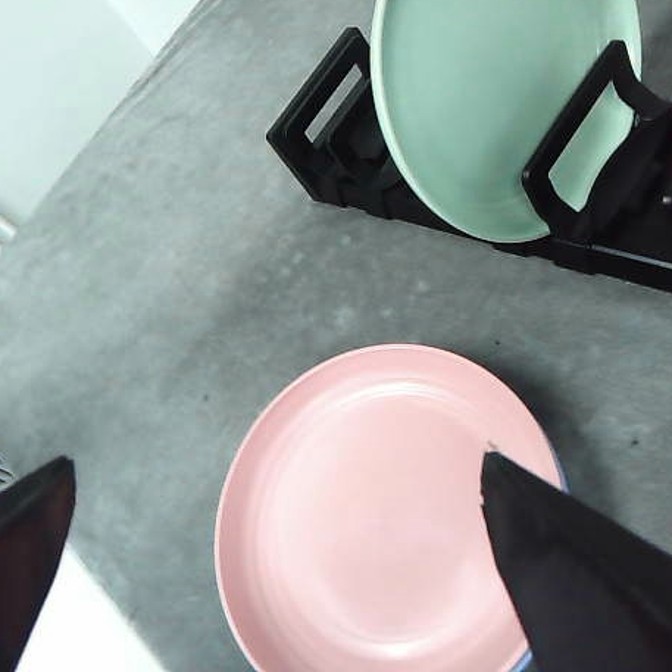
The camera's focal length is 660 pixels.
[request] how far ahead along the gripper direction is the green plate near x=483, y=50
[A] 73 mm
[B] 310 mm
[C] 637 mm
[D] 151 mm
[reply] B
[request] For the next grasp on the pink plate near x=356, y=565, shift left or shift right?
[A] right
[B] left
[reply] A
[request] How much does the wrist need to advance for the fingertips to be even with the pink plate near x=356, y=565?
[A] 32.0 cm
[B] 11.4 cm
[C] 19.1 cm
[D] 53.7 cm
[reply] C
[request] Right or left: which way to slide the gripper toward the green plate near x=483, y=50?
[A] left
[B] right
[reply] B
